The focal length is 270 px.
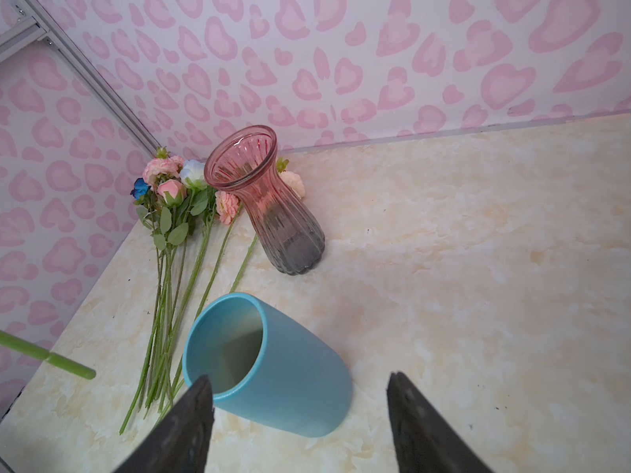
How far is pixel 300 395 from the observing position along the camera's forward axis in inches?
8.45

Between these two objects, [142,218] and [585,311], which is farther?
[142,218]

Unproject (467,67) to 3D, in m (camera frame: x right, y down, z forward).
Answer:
(0.253, -0.266, 0.464)

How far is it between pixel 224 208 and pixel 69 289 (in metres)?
0.481

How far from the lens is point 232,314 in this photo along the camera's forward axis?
0.216 meters

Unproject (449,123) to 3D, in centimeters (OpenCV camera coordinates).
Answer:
(26.4, -21.0, 54.5)

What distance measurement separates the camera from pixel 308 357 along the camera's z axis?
0.733ft

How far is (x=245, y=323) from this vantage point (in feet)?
0.750

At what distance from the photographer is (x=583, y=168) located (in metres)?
0.408

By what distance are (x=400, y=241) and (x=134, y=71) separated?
721mm

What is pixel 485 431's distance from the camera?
0.284 metres

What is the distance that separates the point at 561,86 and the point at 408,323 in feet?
1.445

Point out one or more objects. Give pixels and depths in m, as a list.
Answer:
- blue vase (270, 369): 0.177 m

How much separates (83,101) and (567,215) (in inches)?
40.19

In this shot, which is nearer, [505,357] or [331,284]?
[505,357]

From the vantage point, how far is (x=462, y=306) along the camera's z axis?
1.162 ft

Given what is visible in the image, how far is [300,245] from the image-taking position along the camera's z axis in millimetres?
402

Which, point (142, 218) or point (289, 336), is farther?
point (142, 218)
